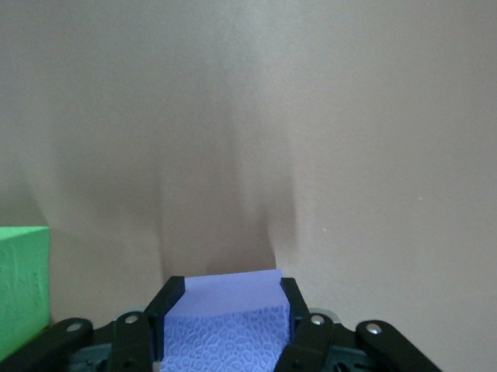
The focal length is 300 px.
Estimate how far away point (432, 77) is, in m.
0.198
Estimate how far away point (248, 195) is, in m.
0.193
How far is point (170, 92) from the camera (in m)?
0.188
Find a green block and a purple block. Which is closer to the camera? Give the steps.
Green block: pixel (25, 305), depth ≈ 16.6 cm
Purple block: pixel (228, 325), depth ≈ 12.6 cm
Depths: 12.6 < 16.6
Closer to the camera: purple block
